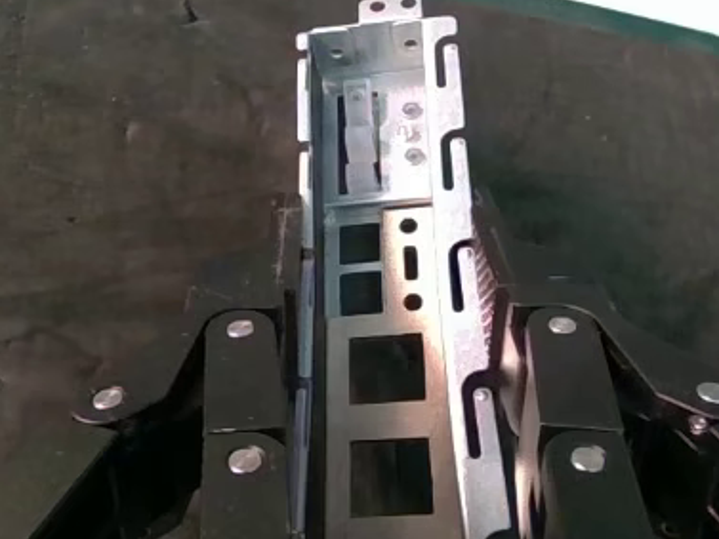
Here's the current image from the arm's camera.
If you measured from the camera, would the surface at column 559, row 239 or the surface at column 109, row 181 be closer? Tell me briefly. Looks like the surface at column 109, row 181.
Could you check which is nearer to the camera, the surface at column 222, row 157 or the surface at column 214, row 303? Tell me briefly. The closer one is the surface at column 214, row 303.
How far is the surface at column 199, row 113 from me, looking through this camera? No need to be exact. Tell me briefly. Approximately 185 millimeters.
